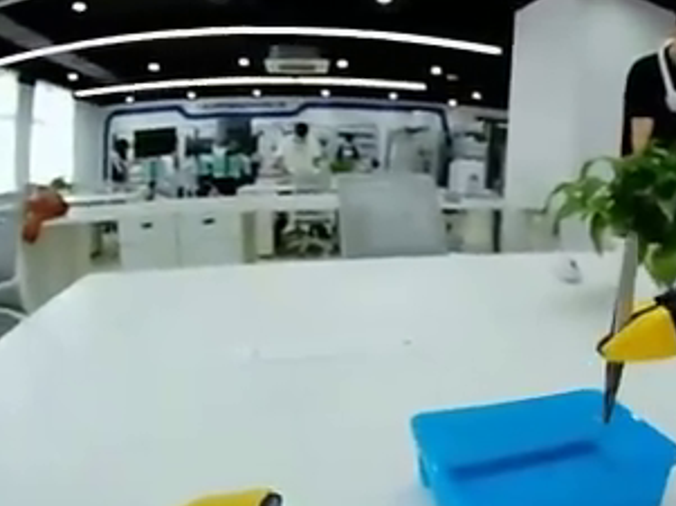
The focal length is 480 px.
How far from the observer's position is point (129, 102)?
548.3 cm

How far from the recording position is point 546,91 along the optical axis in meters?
3.185

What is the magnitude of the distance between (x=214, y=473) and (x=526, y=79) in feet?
12.648

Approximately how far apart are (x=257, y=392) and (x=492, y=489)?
0.277 meters

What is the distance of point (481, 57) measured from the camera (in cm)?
485.4

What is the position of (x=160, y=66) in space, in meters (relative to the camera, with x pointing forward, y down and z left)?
(5.408, -2.255, 2.399)

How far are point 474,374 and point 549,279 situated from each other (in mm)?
532

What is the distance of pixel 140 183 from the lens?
5.431 metres

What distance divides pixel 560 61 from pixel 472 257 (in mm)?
2590

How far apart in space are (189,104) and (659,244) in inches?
222.23

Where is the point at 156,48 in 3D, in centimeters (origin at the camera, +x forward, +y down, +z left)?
(521.9, -242.1, 243.3)

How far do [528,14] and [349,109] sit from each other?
2329 millimetres

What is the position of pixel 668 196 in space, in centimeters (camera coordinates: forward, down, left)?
(57.2, -9.0, -47.7)

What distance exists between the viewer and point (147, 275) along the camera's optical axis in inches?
42.12

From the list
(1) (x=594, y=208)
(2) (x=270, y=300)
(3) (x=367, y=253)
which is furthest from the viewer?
(3) (x=367, y=253)

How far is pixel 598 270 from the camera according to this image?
1.010 meters

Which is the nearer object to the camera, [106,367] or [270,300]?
[106,367]

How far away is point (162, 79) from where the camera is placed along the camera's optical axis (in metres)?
5.427

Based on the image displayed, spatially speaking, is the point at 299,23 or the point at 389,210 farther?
the point at 299,23

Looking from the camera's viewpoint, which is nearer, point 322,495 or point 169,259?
point 322,495

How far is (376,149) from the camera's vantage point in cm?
526.6

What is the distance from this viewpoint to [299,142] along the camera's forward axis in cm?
536.3

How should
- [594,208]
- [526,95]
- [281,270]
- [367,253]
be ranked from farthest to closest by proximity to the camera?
[526,95]
[367,253]
[281,270]
[594,208]
